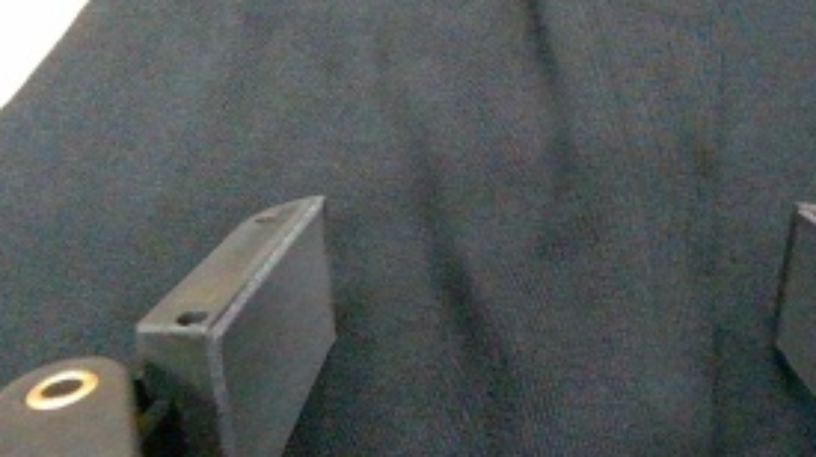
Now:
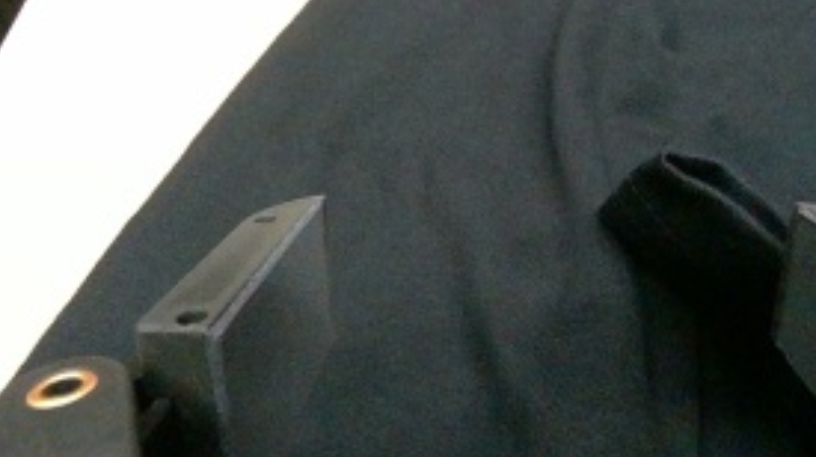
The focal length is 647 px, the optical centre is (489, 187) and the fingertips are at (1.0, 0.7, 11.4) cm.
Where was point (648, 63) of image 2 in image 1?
out of view
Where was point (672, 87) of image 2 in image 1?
out of view
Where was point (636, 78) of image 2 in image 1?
out of view
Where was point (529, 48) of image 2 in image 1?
out of view
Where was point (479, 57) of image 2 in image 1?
out of view
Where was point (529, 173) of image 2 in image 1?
[509, 53]
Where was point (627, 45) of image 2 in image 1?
out of view
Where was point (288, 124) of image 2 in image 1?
out of view
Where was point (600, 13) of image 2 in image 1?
out of view
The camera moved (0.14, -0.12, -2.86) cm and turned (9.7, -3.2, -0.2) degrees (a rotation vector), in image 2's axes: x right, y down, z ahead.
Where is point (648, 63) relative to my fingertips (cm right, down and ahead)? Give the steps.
Same point in image 1: out of view, so can't triangulate
Estimated depth ≈ 17.5 cm
Right of the camera = (x - centre x) × depth / focal length = (648 - 489) × 17.5 / 647 = 4.3 cm
Down from the camera = (y - centre y) × depth / focal length = (63 - 187) × 17.5 / 647 = -3.4 cm
From the fingertips = (right, down, depth) - fingertips = (4.3, -3.4, 17.5) - (1.0, 0.7, 11.4) = (3.3, -4.1, 6.1) cm
If I closed now, would that point be between the fingertips? no
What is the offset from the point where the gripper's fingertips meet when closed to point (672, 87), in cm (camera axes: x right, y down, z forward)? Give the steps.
Same point in image 1: out of view, so can't triangulate
Estimated depth ≈ 17.7 cm
Right of the camera = (x - centre x) × depth / focal length = (672 - 489) × 17.7 / 647 = 5.0 cm
Down from the camera = (y - centre y) × depth / focal length = (87 - 187) × 17.7 / 647 = -2.7 cm
From the fingertips = (right, down, depth) - fingertips = (5.0, -2.7, 17.7) - (1.0, 0.7, 11.4) = (4.0, -3.4, 6.3) cm
If I closed now, would that point be between the fingertips? no
